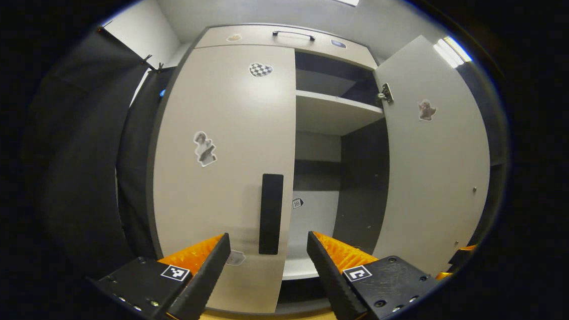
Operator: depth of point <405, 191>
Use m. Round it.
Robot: 0.25 meters.
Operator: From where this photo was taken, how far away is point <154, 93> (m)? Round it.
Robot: 0.61 meters.
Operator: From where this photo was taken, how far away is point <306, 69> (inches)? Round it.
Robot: 15 inches.
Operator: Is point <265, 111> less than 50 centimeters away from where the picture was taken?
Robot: Yep.
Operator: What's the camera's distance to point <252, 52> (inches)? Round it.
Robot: 11 inches.
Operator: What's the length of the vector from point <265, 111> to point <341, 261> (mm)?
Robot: 251 millimeters.
